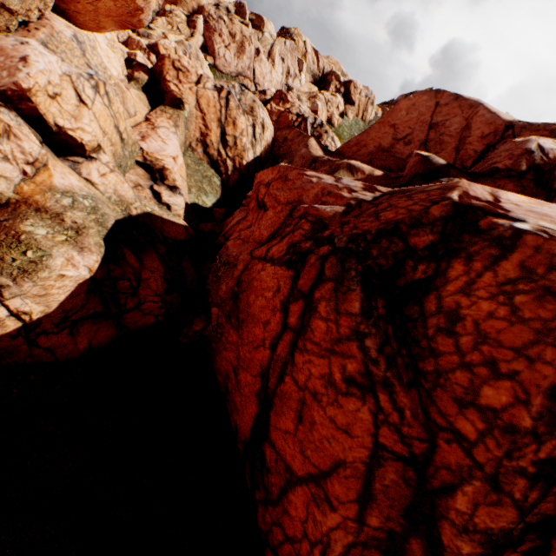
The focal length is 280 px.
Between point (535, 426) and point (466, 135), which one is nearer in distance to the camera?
point (535, 426)

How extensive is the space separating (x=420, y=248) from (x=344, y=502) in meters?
6.81

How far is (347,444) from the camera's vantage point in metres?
6.90

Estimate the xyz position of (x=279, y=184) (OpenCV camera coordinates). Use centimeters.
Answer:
(6, -422, 1256)

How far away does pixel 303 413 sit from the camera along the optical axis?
782cm

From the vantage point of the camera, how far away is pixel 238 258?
39.5ft

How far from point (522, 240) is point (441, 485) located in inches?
223

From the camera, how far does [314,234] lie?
9.66 m

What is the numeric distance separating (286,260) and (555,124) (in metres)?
25.4

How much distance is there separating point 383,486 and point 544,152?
21.3m

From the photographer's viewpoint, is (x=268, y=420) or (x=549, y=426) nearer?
(x=549, y=426)

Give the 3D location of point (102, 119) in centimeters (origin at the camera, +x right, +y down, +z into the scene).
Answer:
(-847, -764, 1339)

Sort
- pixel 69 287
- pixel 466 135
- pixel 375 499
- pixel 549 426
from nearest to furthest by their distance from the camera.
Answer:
pixel 549 426 → pixel 375 499 → pixel 69 287 → pixel 466 135

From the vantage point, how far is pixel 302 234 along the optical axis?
9773 mm

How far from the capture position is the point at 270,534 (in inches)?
331

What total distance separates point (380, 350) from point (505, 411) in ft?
8.56

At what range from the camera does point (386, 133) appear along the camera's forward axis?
30.5 metres

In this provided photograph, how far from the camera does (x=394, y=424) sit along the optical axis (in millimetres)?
6406

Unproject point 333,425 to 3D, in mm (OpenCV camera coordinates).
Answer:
(1433, 3826, 7223)

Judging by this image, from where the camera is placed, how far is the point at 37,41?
37.6ft

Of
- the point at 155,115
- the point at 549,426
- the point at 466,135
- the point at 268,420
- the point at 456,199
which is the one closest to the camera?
the point at 549,426

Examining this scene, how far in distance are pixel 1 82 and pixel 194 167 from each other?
1425 centimetres

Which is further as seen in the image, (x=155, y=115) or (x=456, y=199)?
(x=155, y=115)
